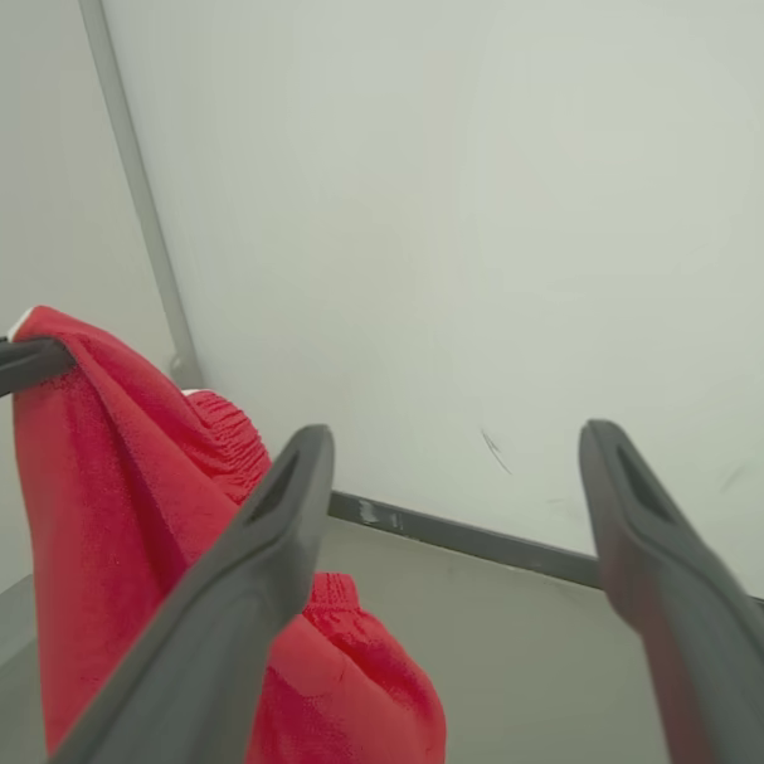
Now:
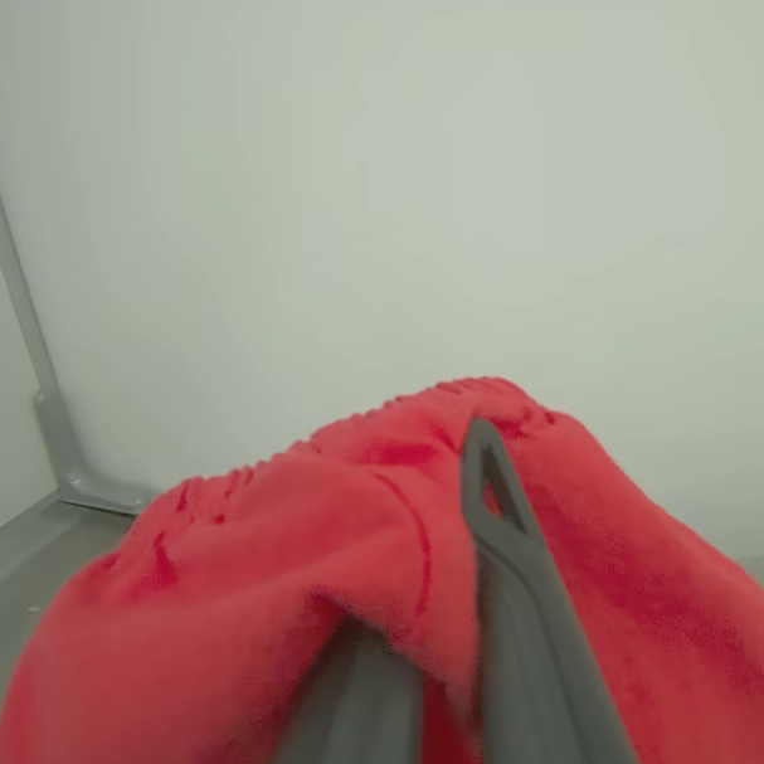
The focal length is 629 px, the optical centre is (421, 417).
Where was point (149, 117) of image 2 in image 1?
[304, 24]
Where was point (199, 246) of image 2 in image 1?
[357, 178]
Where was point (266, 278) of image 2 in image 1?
[435, 214]
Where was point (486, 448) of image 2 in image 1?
moved
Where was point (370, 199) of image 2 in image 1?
[580, 101]
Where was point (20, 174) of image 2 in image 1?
[158, 109]
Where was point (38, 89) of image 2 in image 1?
[178, 6]
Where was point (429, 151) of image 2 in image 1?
[670, 28]
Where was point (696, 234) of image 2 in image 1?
out of view
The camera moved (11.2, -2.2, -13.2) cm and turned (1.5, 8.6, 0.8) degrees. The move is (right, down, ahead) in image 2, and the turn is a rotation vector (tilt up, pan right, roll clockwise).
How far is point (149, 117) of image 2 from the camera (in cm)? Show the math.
In image 1: (304, 24)
Lens distortion: small
With the camera's turn undone = (304, 24) rotated by (-1.5, -8.6, -0.8) degrees = (200, 34)
Disparity in y = 34 - 117 = -83 px
Pixels from centre = 34 - 417 = -383 px
Depth = (focal length * move down - pixels from centre * move ahead) / disparity = (629 * (-2.2) - (-383) * (-13.2)) / (-83) = (-1383.8 - 5055.6) / (-83) = -6439.4 / (-83) = 77.6 cm
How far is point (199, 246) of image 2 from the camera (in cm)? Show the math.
In image 1: (357, 178)
Lens distortion: small
With the camera's turn undone = (357, 178) rotated by (-1.5, -8.6, -0.8) degrees = (257, 192)
Disparity in x = 257 - 199 = 58 px
Pixels from centre = 257 - 421 = -164 px
Depth = (focal length * move right - pixels from centre * move ahead) / disparity = (629 * 11.2 - (-164) * (-13.2)) / 58 = (7044.8 - 2164.8) / 58 = 4880 / 58 = 84.1 cm
